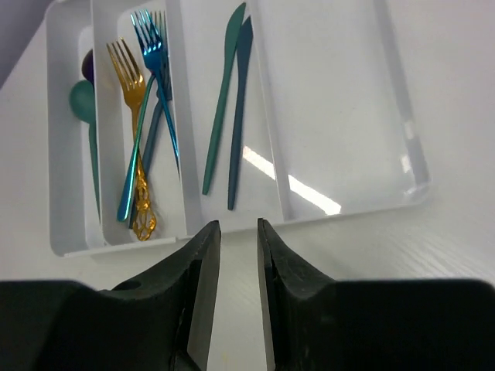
hand lateral shift for the translucent white plastic divided tray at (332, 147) (centimetres; count right as positive) = 7
depth of the translucent white plastic divided tray (centimetres) = 25
